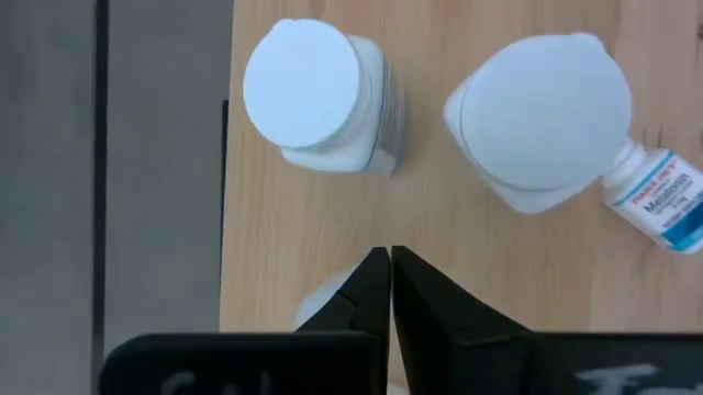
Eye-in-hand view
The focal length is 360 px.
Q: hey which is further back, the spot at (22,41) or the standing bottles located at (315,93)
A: The spot at (22,41)
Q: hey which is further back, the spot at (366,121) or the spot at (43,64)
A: The spot at (43,64)
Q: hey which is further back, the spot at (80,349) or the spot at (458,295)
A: The spot at (80,349)
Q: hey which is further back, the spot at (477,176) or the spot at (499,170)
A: The spot at (477,176)
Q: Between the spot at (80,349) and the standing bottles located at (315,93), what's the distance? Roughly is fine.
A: 2006 millimetres
